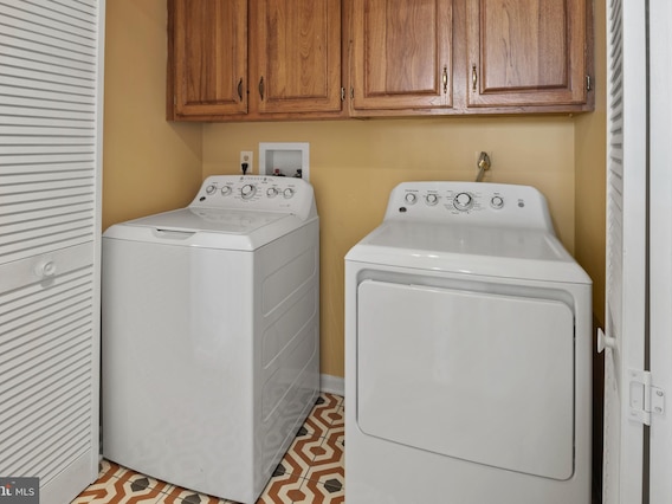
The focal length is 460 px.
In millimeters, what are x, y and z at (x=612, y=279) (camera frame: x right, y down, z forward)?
(625, 63, 1033)

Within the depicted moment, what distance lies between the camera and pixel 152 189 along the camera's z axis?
7.39 ft

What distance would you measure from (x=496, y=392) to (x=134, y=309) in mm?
1341

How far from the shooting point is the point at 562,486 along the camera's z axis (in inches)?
53.3

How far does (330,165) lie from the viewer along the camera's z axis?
95.7 inches

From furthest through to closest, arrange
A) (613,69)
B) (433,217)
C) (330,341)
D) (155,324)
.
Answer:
(330,341), (433,217), (155,324), (613,69)

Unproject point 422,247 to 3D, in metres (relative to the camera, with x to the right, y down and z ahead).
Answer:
(0.28, -0.01, 1.49)

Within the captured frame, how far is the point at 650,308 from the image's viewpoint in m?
0.81

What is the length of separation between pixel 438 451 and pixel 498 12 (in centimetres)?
162

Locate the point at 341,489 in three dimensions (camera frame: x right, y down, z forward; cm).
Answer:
(2, 94, 182)

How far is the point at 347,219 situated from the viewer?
2434mm

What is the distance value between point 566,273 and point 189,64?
1.94 metres

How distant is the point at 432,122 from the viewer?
87.8 inches

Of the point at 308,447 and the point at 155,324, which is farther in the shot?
the point at 308,447

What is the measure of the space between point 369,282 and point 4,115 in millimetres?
1211

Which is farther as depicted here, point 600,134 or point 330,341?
point 330,341

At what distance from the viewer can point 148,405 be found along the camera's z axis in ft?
5.90

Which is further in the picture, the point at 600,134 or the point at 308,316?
the point at 308,316

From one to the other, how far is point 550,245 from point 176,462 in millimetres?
1625

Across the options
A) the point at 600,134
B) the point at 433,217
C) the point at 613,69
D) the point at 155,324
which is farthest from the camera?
the point at 433,217

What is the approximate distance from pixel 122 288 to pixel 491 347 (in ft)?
4.50

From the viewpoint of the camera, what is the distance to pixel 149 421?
1.81 meters

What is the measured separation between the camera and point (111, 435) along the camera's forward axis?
1.90 metres
